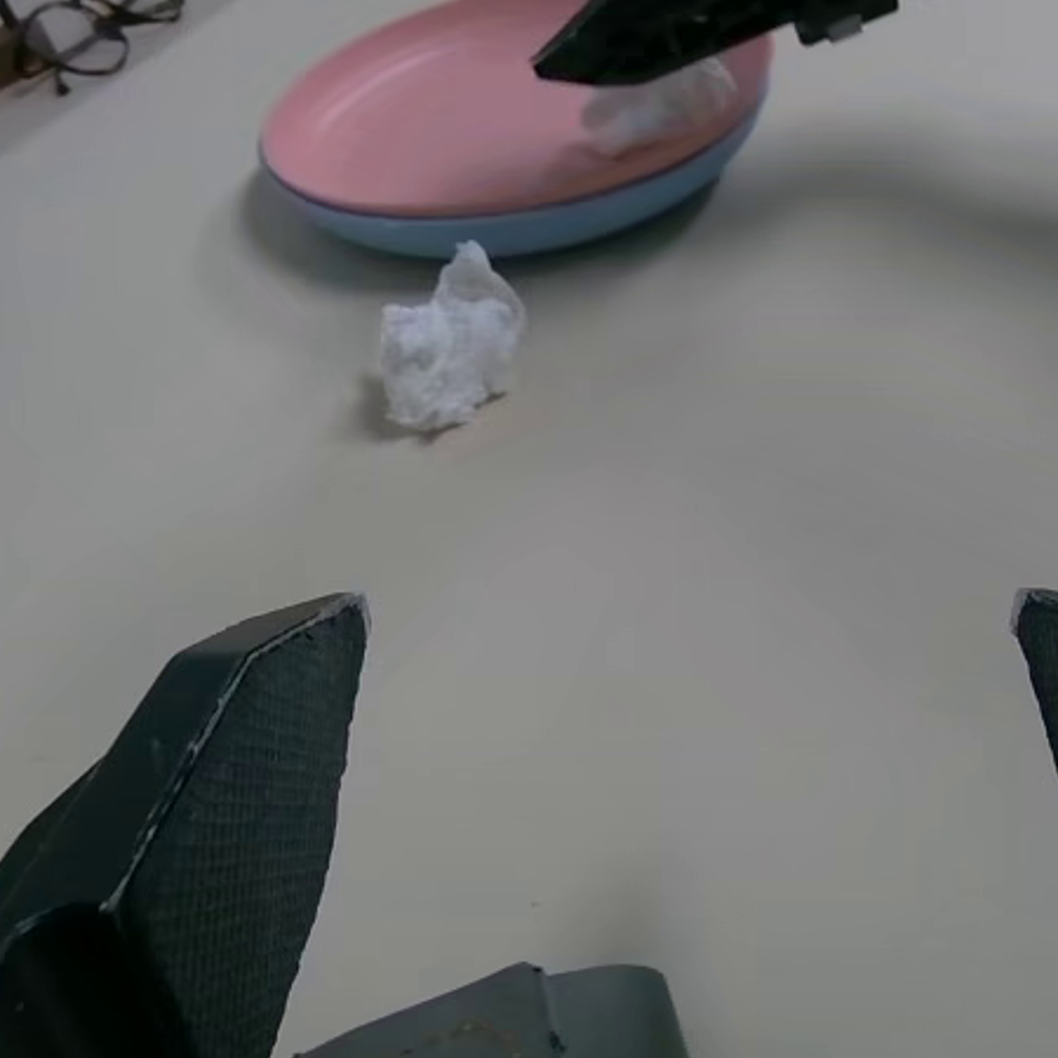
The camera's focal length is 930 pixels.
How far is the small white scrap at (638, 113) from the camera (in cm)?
33.2
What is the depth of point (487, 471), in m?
0.250
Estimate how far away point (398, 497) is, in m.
0.247
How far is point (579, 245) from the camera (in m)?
0.319
